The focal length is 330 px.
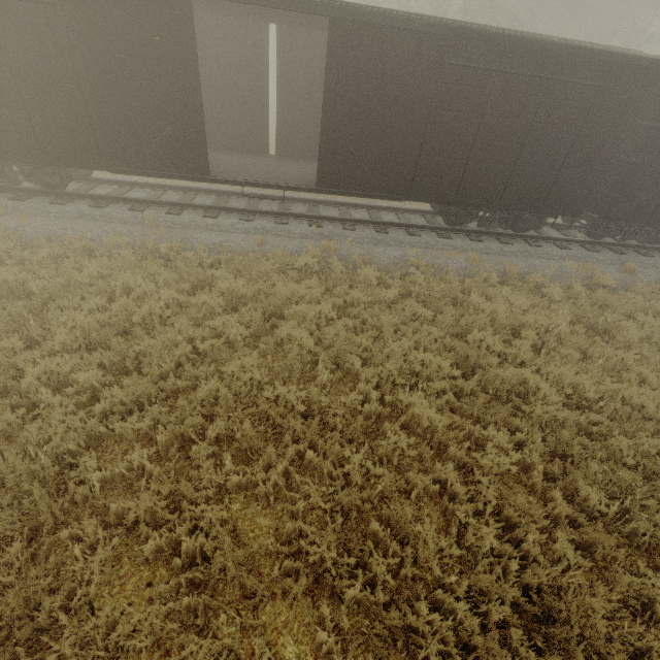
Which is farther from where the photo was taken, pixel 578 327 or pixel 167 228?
pixel 167 228

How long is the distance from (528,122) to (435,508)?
30.3 ft

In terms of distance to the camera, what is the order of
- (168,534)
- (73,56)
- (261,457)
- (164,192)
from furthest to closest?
(164,192), (73,56), (261,457), (168,534)

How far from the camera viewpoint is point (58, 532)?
12.3 feet

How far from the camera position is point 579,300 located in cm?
865

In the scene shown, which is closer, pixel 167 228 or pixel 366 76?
pixel 366 76

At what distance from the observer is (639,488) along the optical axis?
14.1 feet

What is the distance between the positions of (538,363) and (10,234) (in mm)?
11915

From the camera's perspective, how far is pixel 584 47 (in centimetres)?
738

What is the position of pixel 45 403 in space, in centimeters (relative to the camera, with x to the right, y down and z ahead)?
(-402, 104, 466)

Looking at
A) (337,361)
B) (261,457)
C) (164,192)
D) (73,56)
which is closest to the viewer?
(261,457)

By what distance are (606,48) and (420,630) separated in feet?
38.4

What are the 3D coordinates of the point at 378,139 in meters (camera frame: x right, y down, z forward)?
(1.23, -4.77, 8.28)

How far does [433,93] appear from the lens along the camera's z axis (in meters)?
7.77

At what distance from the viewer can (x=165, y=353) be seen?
215 inches

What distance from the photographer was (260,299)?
7.12 meters

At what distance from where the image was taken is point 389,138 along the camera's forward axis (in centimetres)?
828

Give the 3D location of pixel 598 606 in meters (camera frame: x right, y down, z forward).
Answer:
(2.60, 2.68, 3.20)

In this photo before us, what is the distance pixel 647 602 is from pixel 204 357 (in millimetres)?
6947

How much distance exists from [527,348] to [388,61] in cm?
692

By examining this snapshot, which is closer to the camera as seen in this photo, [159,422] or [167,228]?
[159,422]

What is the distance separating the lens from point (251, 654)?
316 centimetres

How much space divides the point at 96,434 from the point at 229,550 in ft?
8.49
